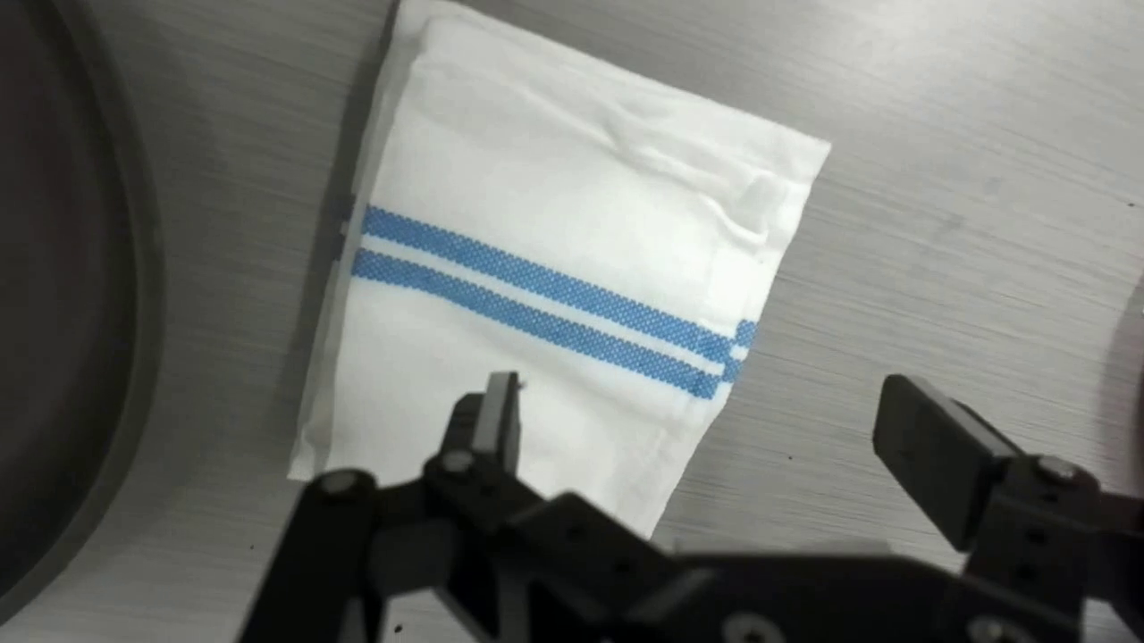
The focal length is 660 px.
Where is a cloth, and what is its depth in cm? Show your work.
Pixel: (572, 179)
Endpoints: (348, 234), (750, 346)
Size in the image = sqrt((750 - 348)^2 + (346 - 234)^2) = 417 px
True size: about 15.3 cm
Distance = focal length * true size / size in the image = 660 * 15.3 / 417 = 24.2 cm
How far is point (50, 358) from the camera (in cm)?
22.7
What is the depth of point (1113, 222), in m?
0.283
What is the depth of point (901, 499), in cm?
31.6
